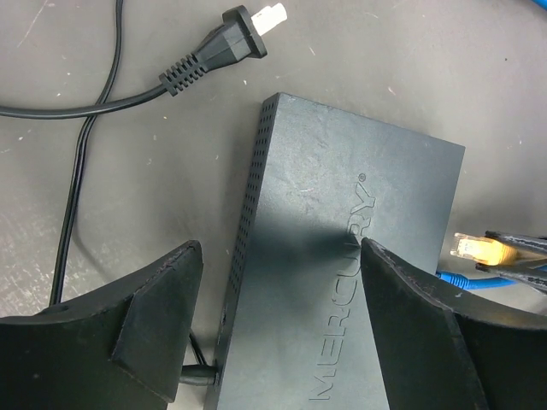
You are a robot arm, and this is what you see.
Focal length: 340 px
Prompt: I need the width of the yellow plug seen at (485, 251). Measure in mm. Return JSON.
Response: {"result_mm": 13}

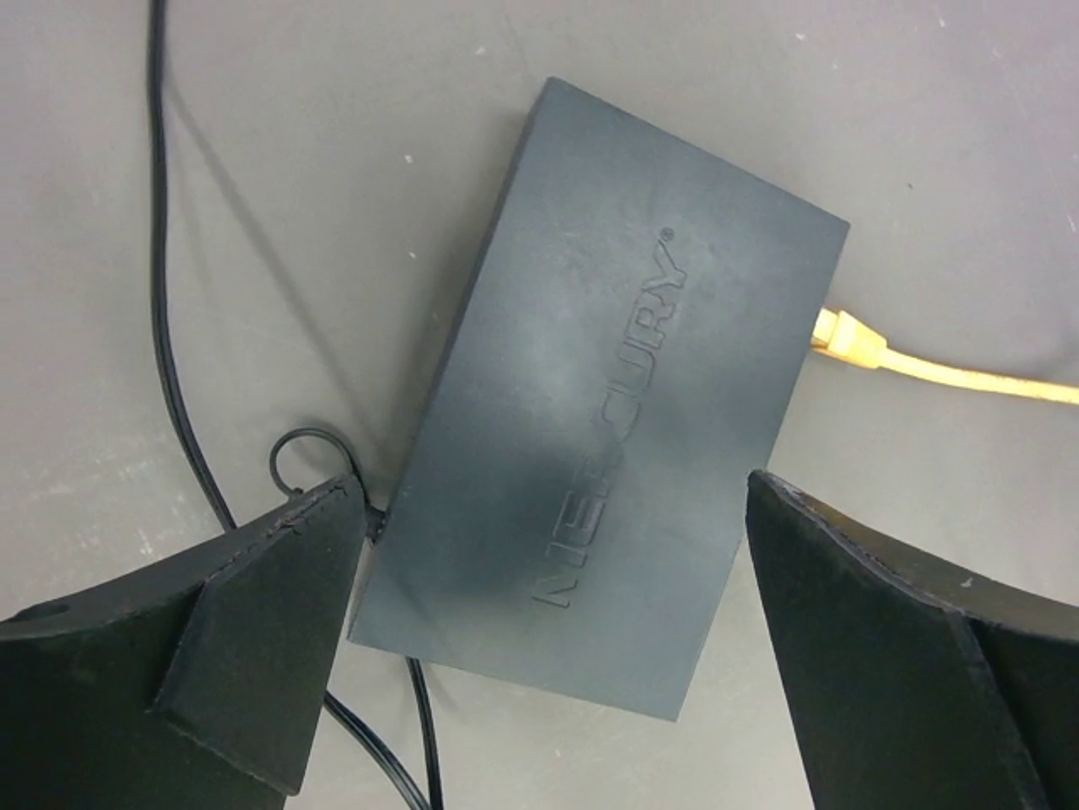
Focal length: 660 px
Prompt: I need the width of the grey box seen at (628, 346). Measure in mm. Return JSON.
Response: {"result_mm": 96}

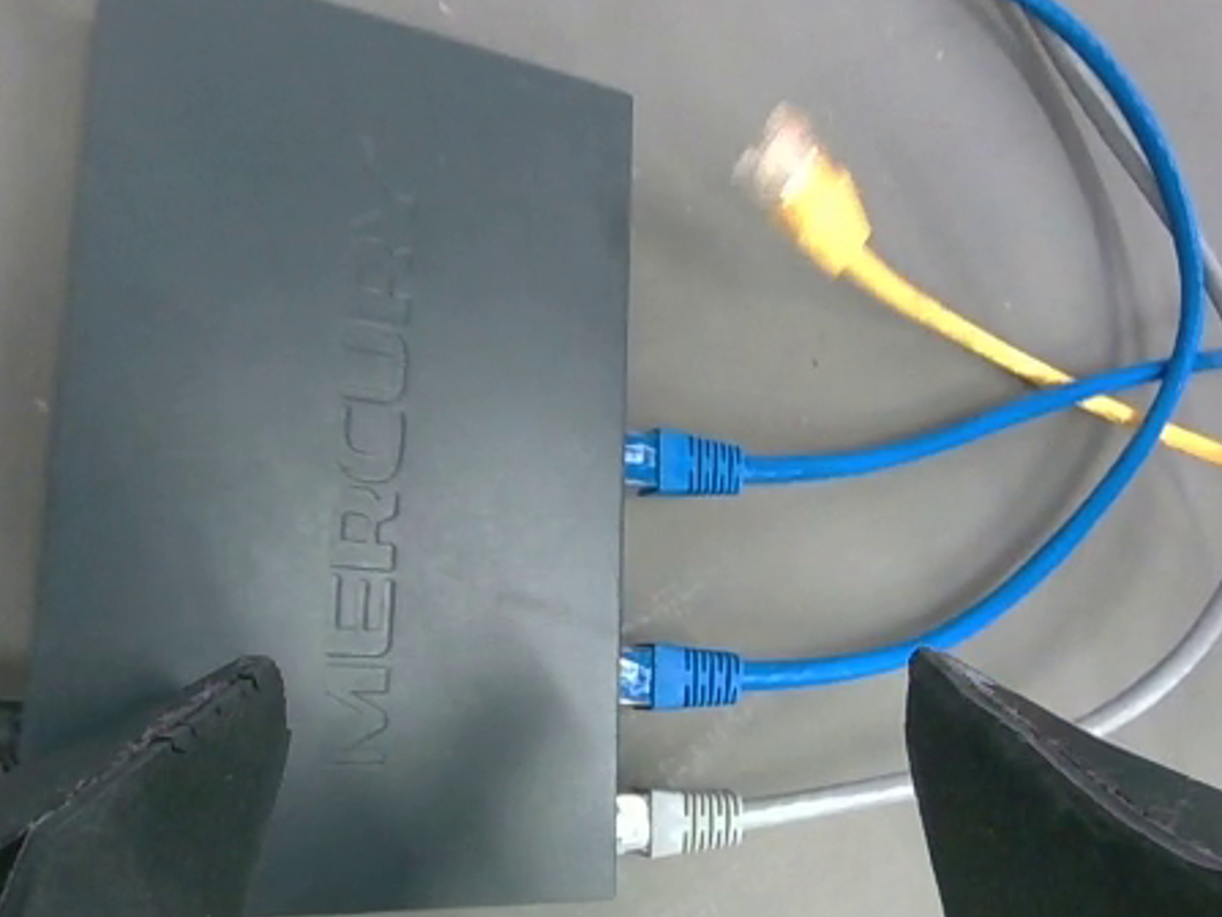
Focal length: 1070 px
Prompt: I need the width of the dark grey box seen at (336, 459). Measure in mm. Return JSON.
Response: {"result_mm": 98}

